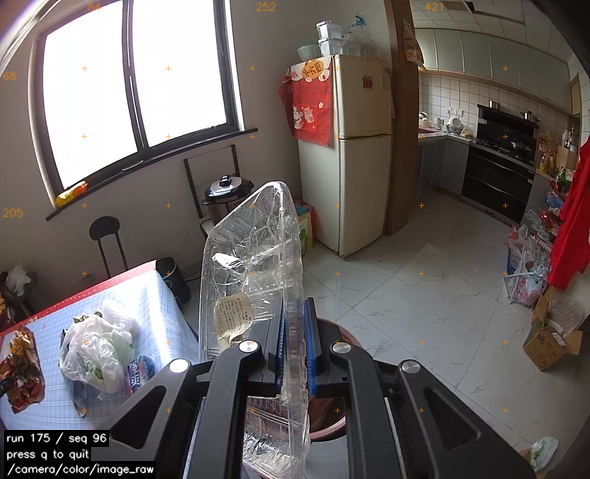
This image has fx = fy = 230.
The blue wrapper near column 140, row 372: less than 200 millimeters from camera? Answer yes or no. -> No.
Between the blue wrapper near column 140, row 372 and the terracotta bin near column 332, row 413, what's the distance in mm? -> 452 millimeters.
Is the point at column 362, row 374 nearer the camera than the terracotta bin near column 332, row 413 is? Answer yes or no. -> Yes.
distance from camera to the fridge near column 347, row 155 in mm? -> 1203 millimeters.
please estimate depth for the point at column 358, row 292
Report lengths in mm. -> 1386 millimeters.
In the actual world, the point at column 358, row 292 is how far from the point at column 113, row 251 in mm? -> 1655 millimeters.
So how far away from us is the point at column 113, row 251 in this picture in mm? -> 1164 millimeters.
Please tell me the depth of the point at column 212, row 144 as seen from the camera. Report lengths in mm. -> 1316 millimeters.
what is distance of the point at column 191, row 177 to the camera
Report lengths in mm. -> 1333 millimeters.
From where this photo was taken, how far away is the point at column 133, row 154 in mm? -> 1113 millimeters.
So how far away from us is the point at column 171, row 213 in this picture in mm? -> 1356 millimeters.
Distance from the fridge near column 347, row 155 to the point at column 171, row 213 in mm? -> 1172 millimeters.
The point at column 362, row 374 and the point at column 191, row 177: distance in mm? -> 1525 millimeters.
